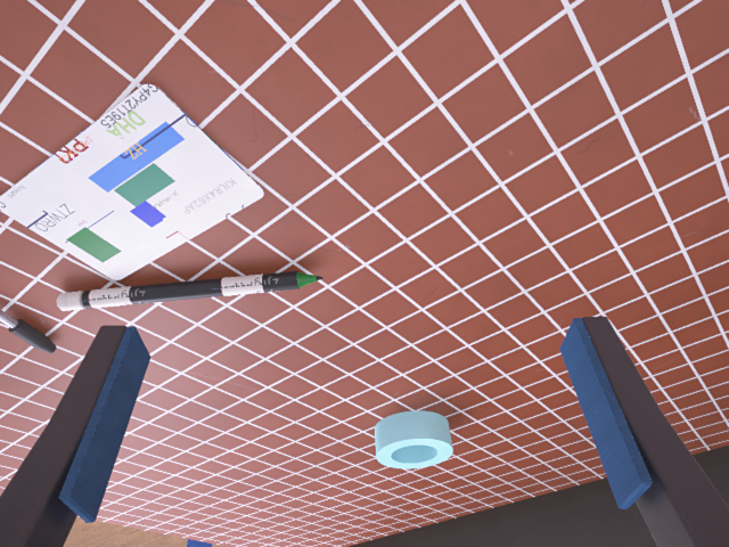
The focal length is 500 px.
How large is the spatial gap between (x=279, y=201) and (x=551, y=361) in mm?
191

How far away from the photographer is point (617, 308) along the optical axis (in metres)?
0.253

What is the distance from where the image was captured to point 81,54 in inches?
5.69

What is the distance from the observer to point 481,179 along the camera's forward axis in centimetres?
18.6

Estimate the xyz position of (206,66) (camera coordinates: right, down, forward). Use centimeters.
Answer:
(-4.7, -6.2, 14.9)

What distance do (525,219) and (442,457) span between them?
0.204 metres

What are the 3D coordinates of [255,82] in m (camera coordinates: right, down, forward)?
(-0.034, -0.059, 0.154)

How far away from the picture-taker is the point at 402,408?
1.066 feet

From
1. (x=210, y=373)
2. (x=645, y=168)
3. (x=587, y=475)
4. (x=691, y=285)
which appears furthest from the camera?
(x=587, y=475)

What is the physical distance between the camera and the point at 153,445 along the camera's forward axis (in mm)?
348

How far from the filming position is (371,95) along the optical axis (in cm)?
15.9

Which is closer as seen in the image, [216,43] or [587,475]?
[216,43]

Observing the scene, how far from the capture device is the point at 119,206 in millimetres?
186

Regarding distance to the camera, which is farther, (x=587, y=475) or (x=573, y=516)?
(x=573, y=516)

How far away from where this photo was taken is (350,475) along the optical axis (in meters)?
0.412

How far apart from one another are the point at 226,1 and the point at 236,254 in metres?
0.101

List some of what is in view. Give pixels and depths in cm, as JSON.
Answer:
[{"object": "card", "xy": [131, 186], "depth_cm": 18.0}, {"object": "pen", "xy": [185, 291], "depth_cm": 21.5}, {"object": "plug", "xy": [27, 333], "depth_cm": 23.4}]

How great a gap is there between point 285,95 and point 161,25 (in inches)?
1.53
